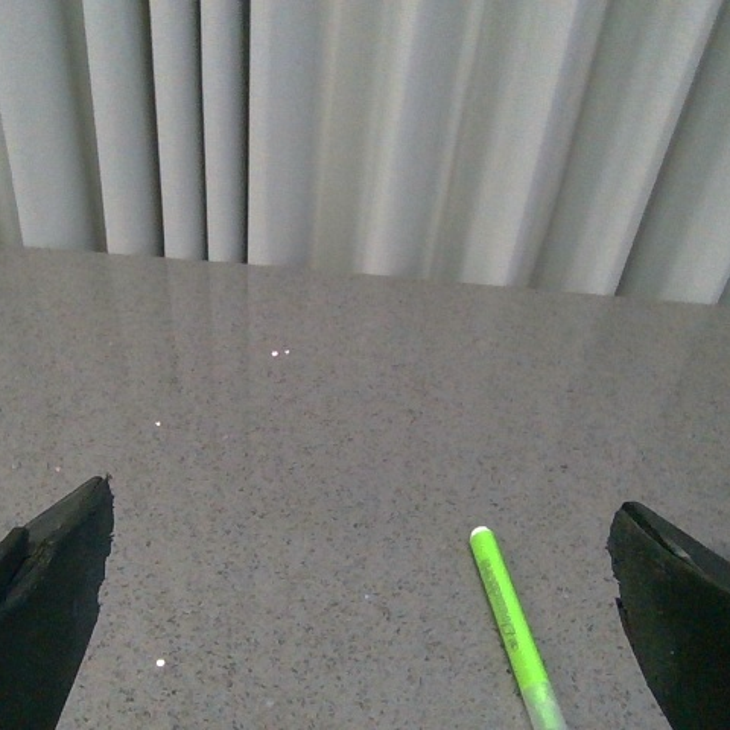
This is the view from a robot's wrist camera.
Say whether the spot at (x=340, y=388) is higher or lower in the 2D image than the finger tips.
Higher

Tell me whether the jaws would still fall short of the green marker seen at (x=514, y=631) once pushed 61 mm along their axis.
Yep

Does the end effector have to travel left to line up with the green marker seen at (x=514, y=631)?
Nope

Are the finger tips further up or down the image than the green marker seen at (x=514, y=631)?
Up

